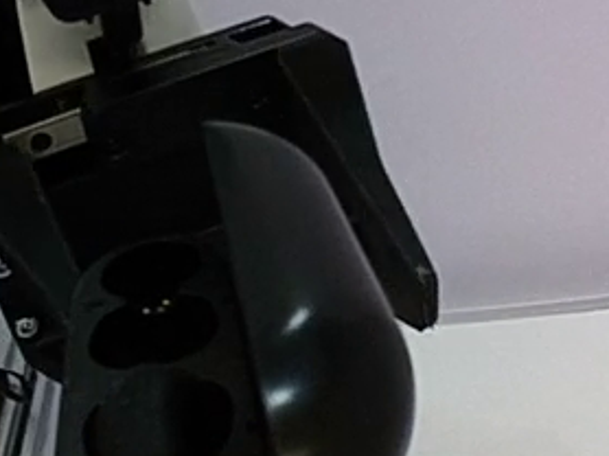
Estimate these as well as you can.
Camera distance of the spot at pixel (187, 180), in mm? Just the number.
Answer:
196
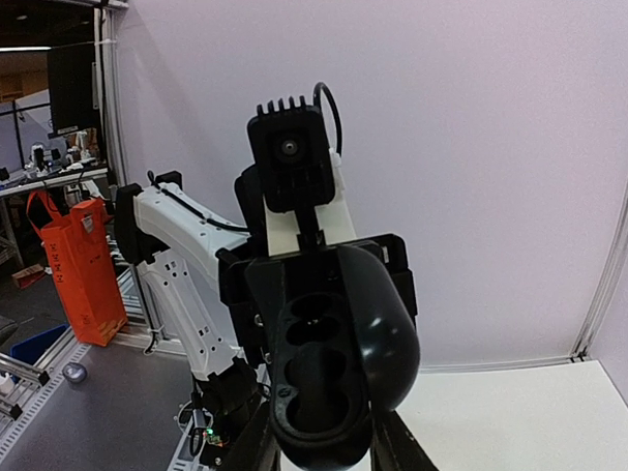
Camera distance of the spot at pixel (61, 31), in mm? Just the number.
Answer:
3199
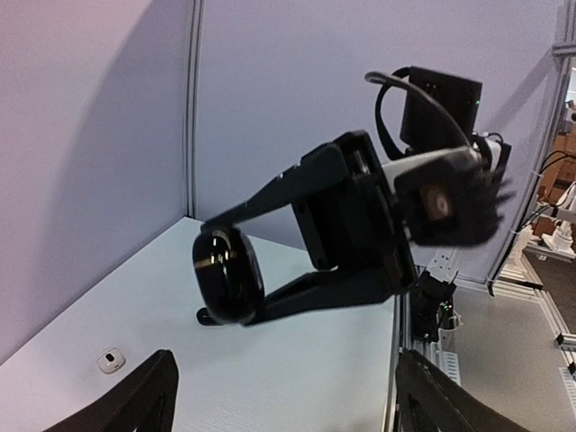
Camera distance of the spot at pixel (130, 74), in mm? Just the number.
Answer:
613
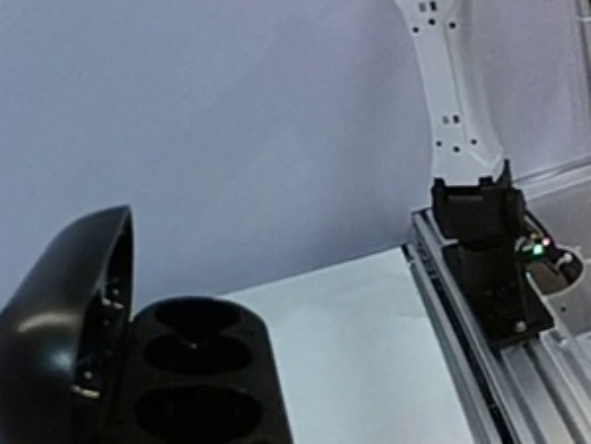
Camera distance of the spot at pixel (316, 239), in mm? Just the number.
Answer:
899
